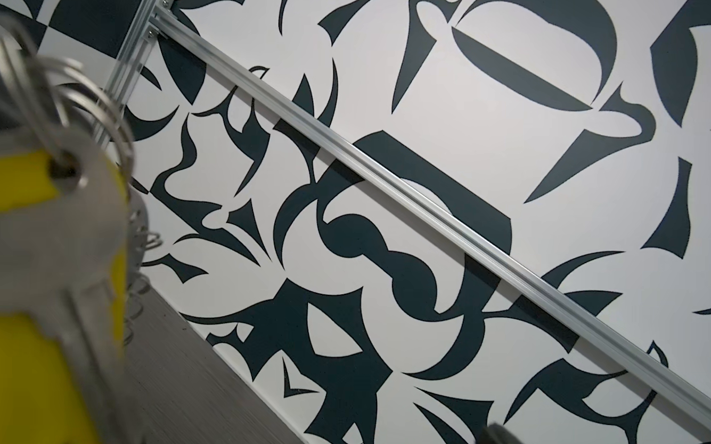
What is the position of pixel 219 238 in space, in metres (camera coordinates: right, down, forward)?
(-0.262, 0.030, 0.654)

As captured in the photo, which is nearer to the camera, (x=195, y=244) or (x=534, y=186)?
(x=534, y=186)

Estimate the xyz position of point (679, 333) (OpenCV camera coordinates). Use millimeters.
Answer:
(412, 136, 509)

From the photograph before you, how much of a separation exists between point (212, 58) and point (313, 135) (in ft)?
0.774

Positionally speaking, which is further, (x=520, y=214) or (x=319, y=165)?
(x=319, y=165)

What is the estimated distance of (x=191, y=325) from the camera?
0.625 m

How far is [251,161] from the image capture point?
63.9 centimetres

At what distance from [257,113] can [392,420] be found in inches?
21.52

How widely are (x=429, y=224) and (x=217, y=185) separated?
391mm

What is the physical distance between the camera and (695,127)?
50.1 cm

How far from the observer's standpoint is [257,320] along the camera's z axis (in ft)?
2.088

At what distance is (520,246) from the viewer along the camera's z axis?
547 mm

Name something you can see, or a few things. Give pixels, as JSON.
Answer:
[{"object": "small split ring", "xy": [69, 97]}, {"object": "yellow-headed key", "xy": [57, 256]}]

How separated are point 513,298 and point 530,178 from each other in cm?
16.4

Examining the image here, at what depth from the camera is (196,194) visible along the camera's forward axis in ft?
2.176

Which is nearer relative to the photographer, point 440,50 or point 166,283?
point 440,50

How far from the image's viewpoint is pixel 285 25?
0.617 m

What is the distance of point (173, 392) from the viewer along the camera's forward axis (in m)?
0.482
